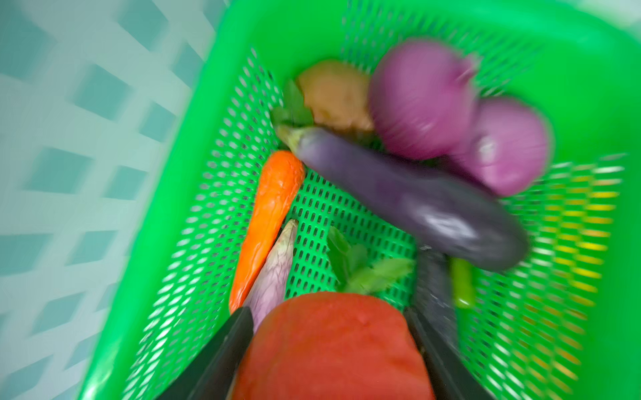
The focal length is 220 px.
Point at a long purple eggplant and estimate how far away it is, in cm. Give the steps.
Position in the image: (409, 197)
Edges: (388, 222), (411, 162)
Apparent span = sqrt((411 - 388)**2 + (222 - 162)**2) = 64 px
Actual span ~ 4.3 cm
Depth = focal length * actual span / apparent span = 220 * 4.3 / 64 = 14.8 cm
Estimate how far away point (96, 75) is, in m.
0.15
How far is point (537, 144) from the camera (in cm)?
15.1
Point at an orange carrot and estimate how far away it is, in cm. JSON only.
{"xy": [274, 207], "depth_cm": 19.6}
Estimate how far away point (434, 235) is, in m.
0.15
